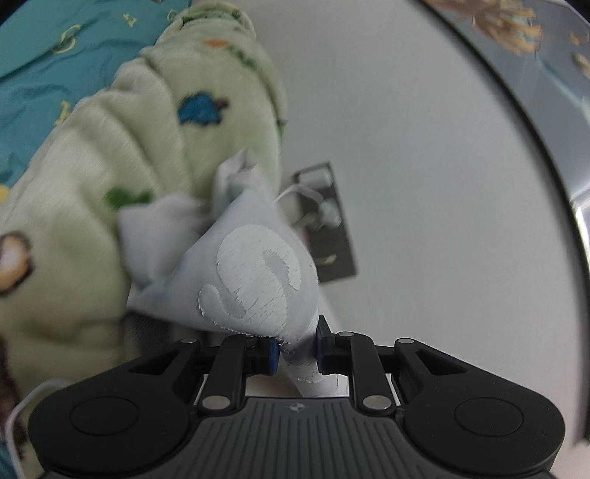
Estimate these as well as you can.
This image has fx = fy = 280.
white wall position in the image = (424, 166)
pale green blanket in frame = yes
